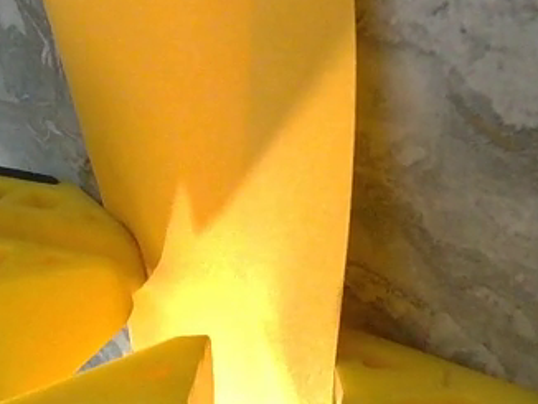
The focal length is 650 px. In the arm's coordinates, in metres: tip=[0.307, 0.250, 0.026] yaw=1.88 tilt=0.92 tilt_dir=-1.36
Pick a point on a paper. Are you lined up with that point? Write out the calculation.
Paper: at (203, 33)
Where the gripper would land, going straight down: (313, 335)
Error right in the picture ≈ -0.024 m
Error up in the picture ≈ 0.043 m
Picture right, in the arm's axes = (cos(yaw), sin(yaw)) = (cos(1.88), sin(1.88)) = (-0.304, 0.953)
Picture up, in the arm's axes = (-sin(yaw), cos(yaw)) = (-0.953, -0.304)
Move = error right × picture right + error up × picture up = -0.024 × (-0.304, 0.953) + 0.043 × (-0.953, -0.304) = (-0.034, -0.036) m
New position = tip + move = (0.307, 0.250) + (-0.034, -0.036) = (0.273, 0.214) m
Distance to move = √((-0.034)² + (-0.036)²) = 0.050 m
Lined up (within 0.02 m)? 0.050 ≥ 0.02, so no
